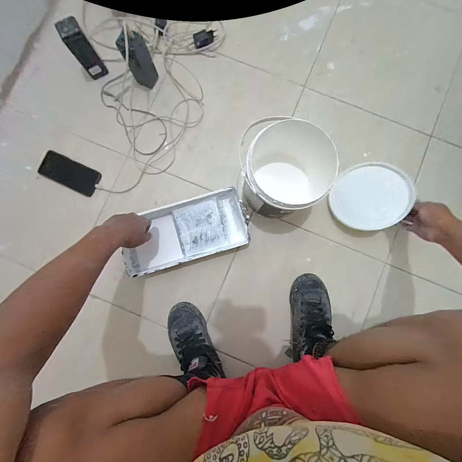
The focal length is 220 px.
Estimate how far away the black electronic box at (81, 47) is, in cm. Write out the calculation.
Edges: (62, 19), (100, 78)
Physical size parallel to the image plane ≈ 18.5 cm
Apparent size = √((100 − 62)² + (78 − 19)²) = 70 px
Depth = focal length × physical size ÷ apparent size = 220 × 18.5 ÷ 70 = 58.1 cm
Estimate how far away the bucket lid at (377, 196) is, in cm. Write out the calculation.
Edges: (327, 198), (416, 197)
Physical size parallel to the image plane ≈ 23.3 cm
Apparent size = √((416 − 327)² + (198 − 197)²) = 89 px
Depth = focal length × physical size ÷ apparent size = 220 × 23.3 ÷ 89 = 57.6 cm
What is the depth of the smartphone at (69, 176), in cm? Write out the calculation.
Edges: (42, 160), (96, 186)
Physical size parallel to the image plane ≈ 16.8 cm
Apparent size = √((96 − 42)² + (186 − 160)²) = 60 px
Depth = focal length × physical size ÷ apparent size = 220 × 16.8 ÷ 60 = 61.6 cm
